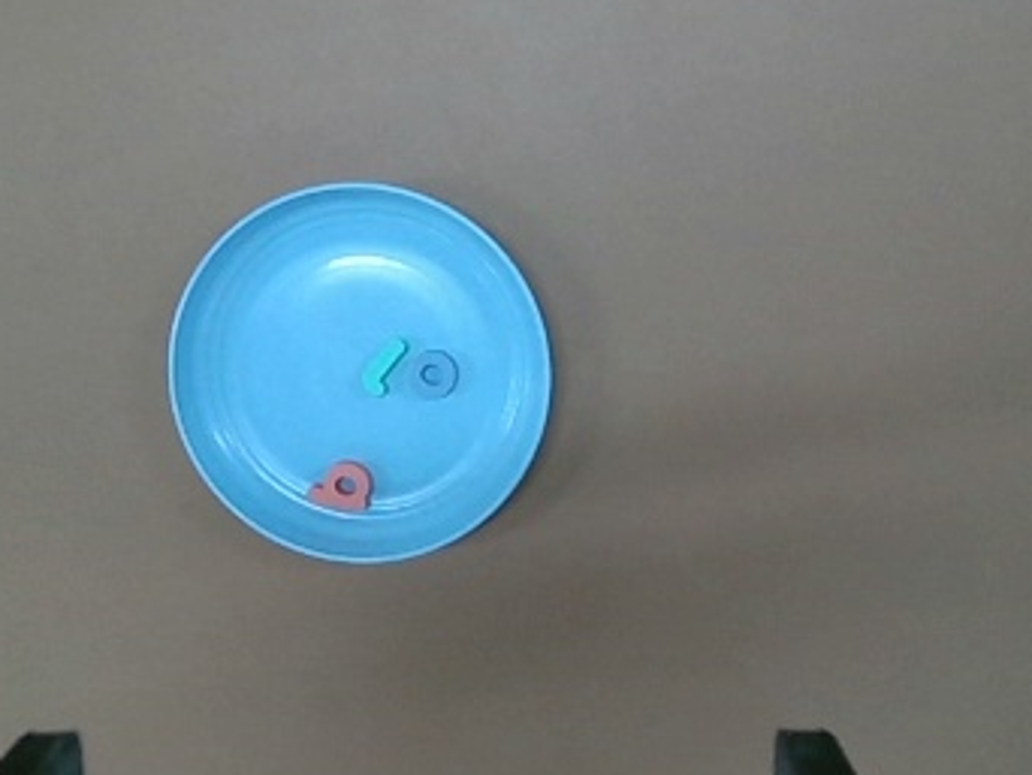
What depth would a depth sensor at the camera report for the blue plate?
24.2 inches
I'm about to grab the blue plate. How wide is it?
7.8 inches
